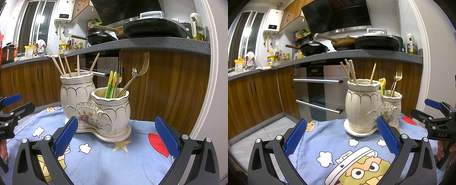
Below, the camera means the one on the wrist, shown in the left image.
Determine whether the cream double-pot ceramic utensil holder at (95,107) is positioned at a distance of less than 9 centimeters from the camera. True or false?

False

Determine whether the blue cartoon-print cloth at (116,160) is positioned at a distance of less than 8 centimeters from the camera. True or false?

False

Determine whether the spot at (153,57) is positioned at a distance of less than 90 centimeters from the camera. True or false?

True

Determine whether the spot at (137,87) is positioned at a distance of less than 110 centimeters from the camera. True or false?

True

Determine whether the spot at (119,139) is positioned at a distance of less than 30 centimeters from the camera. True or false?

True

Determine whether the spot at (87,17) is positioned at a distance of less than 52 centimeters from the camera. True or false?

False

